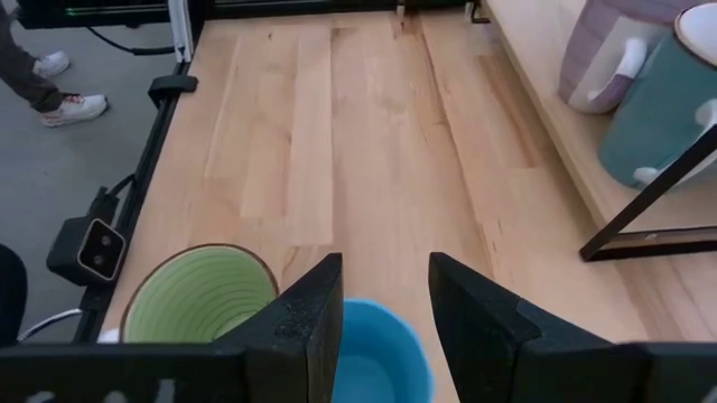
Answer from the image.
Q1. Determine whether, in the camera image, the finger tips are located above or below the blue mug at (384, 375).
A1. above

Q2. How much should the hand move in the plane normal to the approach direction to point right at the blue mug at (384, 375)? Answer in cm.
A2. right: 1.0 centimeters; down: 15.9 centimeters

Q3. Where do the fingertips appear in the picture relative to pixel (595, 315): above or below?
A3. above

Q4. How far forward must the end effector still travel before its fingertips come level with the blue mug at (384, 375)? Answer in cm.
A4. approximately 11.3 centimeters

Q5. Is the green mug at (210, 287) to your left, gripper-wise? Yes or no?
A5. yes

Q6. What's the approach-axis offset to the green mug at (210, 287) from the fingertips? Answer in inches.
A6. approximately 4.4 inches

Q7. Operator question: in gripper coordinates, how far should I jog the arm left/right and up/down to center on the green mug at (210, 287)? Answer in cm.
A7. left: 10.9 centimeters; down: 8.1 centimeters

